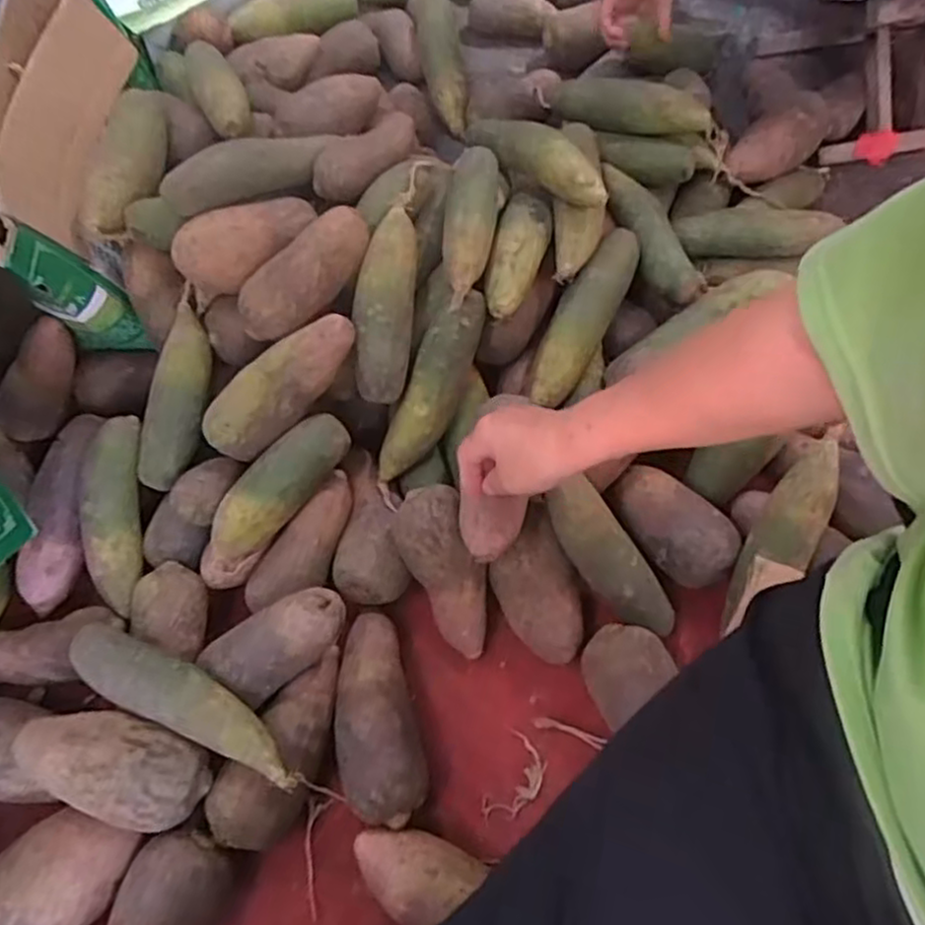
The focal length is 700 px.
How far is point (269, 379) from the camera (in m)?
0.641
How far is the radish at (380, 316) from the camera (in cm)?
68.9
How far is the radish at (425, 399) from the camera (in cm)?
70.5
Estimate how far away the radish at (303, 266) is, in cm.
67.1
